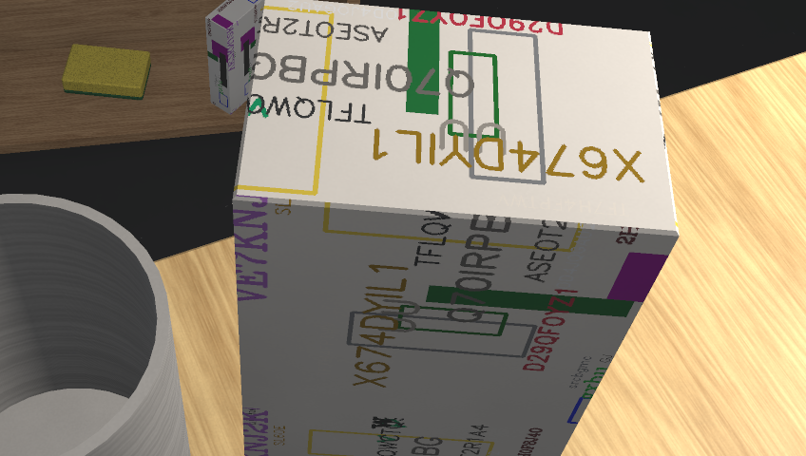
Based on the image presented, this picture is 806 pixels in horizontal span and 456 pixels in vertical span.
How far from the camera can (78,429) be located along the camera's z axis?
14.11 inches

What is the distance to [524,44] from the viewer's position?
26.1 cm

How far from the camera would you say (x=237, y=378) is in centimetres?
37.9

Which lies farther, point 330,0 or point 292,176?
point 330,0

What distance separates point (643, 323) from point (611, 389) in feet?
0.105

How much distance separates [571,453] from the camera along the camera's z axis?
37.6cm

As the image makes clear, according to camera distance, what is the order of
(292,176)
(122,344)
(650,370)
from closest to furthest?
(292,176) < (122,344) < (650,370)

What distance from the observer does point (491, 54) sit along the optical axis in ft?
0.848

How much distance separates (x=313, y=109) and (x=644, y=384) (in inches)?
8.00

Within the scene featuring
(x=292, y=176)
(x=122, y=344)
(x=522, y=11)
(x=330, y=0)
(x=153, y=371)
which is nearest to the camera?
(x=292, y=176)

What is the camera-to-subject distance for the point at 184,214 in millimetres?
1511

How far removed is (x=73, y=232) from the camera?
289mm

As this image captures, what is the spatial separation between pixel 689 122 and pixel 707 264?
7.4cm

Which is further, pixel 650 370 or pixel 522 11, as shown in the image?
pixel 522 11

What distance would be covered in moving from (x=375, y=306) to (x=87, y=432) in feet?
0.478

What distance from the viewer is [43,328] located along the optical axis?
1.091 feet

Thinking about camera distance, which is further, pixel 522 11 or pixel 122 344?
pixel 522 11

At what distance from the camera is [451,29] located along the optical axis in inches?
10.31

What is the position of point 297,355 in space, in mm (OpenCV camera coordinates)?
(-27, 33, 283)

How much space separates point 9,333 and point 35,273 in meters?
0.033

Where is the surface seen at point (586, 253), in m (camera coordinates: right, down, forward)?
(0.041, 0.006, 0.240)

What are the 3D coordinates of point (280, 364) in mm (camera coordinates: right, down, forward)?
(-32, 36, 287)

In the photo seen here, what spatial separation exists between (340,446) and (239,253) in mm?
105
